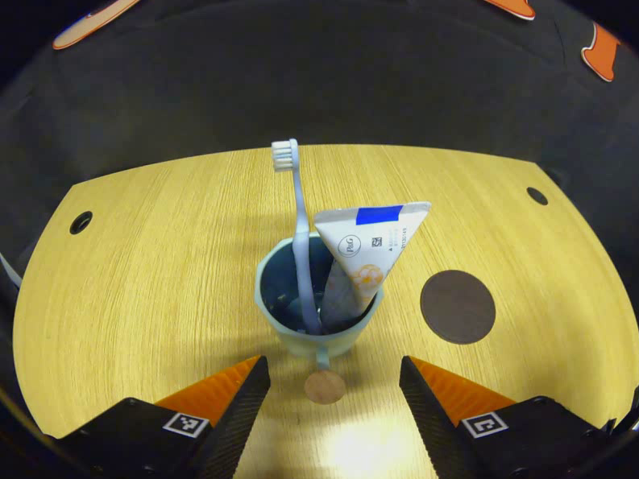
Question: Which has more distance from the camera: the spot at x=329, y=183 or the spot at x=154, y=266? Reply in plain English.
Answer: The spot at x=329, y=183 is the farther one.

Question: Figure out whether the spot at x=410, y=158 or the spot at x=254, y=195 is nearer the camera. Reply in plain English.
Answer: It looks like the spot at x=254, y=195 is nearer.

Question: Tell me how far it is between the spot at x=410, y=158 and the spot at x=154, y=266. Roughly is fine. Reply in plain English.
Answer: They're about 19in apart.

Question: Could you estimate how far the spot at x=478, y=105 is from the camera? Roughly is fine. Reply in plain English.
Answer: Roughly 14in from the viewpoint.

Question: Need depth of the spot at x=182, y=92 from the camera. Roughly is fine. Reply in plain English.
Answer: The spot at x=182, y=92 sits about 12in away.

